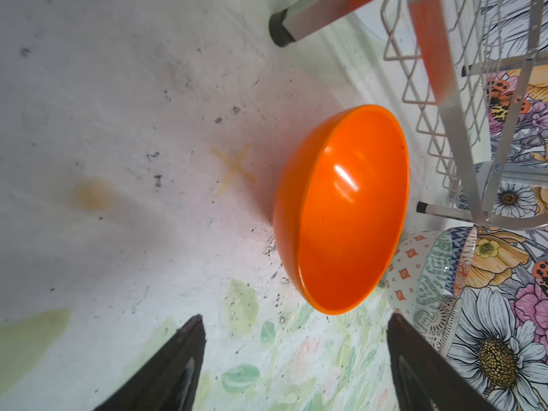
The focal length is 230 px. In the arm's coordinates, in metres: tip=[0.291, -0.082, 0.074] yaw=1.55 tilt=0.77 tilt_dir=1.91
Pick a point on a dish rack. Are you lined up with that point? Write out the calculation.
Dish rack: at (448, 47)
Spot straight below the gripper: (223, 268)
Error right in the picture ~ 0.067 m
Error up in the picture ~ 0.107 m
Picture right, in the arm's axes = (cos(yaw), sin(yaw)) = (cos(1.55), sin(1.55)) = (0.021, 1.000)
Picture up, in the arm's axes = (-sin(yaw), cos(yaw)) = (-1.000, 0.021)
Move = error right * picture right + error up * picture up = 0.067 * (0.021, 1.000) + 0.107 * (-1.000, 0.021) = (-0.106, 0.069) m
New position = tip + move = (0.291, -0.082) + (-0.106, 0.069) = (0.185, -0.013) m
Length of the move = sqrt((-0.106)**2 + 0.069**2) = 0.126 m
Lined up (within 0.02 m)? 0.126 >= 0.02, so no
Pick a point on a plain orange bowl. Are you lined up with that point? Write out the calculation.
Plain orange bowl: at (341, 201)
Spot straight below the gripper: (223, 268)
Error right in the picture ~ 0.088 m
Error up in the picture ~ 0.029 m
Picture right, in the arm's axes = (cos(yaw), sin(yaw)) = (cos(1.55), sin(1.55)) = (0.021, 1.000)
Picture up, in the arm's axes = (-sin(yaw), cos(yaw)) = (-1.000, 0.021)
Move = error right * picture right + error up * picture up = 0.088 * (0.021, 1.000) + 0.029 * (-1.000, 0.021) = (-0.027, 0.089) m
New position = tip + move = (0.291, -0.082) + (-0.027, 0.089) = (0.264, 0.007) m
Length of the move = sqrt((-0.027)**2 + 0.089**2) = 0.093 m
Lined up (within 0.02 m)? 0.093 >= 0.02, so no
